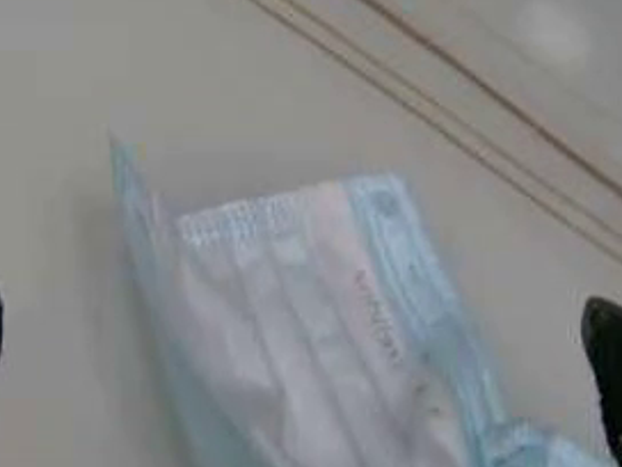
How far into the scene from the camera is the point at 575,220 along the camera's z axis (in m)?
0.235

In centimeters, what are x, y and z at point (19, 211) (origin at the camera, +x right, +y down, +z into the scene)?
(-7.2, -0.4, 17.7)

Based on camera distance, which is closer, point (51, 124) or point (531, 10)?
point (51, 124)

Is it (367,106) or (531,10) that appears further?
(531,10)

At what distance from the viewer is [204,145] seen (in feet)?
0.682

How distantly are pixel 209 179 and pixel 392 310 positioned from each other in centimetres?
5.5

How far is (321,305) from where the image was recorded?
18.7 cm

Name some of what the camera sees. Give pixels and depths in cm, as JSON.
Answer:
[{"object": "flat blue-white sachet", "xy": [403, 424], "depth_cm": 17.5}]

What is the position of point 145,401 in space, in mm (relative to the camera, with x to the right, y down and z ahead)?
(-37, 28, 159)

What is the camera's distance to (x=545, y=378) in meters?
0.197

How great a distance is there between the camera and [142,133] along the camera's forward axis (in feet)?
0.667

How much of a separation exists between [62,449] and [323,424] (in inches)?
2.28

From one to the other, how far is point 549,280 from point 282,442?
9.5cm

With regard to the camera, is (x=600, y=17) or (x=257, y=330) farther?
(x=600, y=17)

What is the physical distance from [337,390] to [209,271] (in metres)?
0.037

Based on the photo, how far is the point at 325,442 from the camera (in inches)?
6.52

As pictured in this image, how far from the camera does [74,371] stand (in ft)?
0.518

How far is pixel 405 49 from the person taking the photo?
0.850 ft
